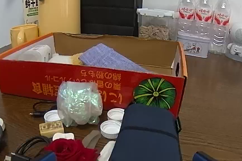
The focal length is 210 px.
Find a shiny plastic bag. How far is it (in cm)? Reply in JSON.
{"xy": [78, 103], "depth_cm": 25.3}
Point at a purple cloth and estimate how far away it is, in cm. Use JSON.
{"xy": [107, 59], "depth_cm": 37.7}
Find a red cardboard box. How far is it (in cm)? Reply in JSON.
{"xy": [26, 77], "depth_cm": 31.6}
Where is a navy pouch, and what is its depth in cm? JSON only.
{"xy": [145, 145], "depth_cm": 21.1}
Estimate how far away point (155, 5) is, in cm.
70.1
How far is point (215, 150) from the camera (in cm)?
24.9
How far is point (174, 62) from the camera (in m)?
0.466
